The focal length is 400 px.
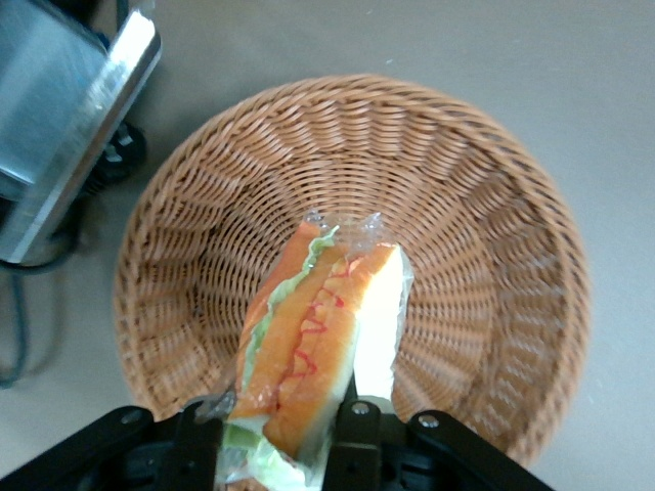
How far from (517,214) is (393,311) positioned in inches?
5.20

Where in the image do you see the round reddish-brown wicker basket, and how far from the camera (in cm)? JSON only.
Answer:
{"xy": [481, 205], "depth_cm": 26.4}

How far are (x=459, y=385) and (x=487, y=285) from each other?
7.5cm

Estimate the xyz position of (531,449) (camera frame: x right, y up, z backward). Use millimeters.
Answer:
(125, -123, -244)

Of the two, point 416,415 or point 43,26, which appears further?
point 43,26

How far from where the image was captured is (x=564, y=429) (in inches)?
11.94

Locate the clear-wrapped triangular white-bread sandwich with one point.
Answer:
[312, 343]

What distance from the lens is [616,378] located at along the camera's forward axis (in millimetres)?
297

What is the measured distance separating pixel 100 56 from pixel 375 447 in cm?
25.1

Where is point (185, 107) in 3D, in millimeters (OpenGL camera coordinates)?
(-105, 104, -286)

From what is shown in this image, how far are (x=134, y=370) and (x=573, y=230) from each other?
28.3 centimetres

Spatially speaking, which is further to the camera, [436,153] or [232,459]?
[436,153]

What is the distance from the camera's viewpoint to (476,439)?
0.334ft

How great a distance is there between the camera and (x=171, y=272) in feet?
0.884

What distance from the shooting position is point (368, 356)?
0.146 m

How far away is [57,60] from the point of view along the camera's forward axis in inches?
8.93

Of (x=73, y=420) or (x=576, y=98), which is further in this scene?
(x=73, y=420)

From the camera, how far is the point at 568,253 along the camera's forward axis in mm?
231

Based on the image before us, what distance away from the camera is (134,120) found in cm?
28.8
